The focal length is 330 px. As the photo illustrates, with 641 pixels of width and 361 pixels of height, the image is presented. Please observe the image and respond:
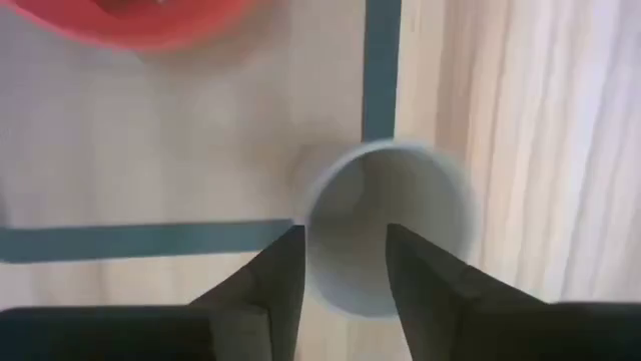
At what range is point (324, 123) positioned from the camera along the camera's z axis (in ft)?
0.76

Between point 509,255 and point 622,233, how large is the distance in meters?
0.12

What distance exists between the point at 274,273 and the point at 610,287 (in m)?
0.39

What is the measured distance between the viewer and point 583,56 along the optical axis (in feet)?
0.83

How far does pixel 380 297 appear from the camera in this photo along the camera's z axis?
0.511 ft

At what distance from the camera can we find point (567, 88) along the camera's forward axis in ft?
0.84

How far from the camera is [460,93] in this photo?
0.24 m

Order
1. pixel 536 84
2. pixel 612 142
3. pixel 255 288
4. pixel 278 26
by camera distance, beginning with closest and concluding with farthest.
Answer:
pixel 255 288 → pixel 278 26 → pixel 536 84 → pixel 612 142

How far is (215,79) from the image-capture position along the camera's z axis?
0.702ft

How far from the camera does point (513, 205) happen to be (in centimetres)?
27.2

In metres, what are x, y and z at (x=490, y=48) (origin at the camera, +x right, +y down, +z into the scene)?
(0.128, -0.099, 0.239)

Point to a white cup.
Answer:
(426, 196)

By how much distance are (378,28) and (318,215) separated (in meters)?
0.14

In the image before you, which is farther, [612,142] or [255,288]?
[612,142]

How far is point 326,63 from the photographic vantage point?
8.77 inches

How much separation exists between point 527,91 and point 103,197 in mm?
322

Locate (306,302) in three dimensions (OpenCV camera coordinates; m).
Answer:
(-0.009, 0.098, 0.262)

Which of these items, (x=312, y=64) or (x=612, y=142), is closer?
(x=312, y=64)
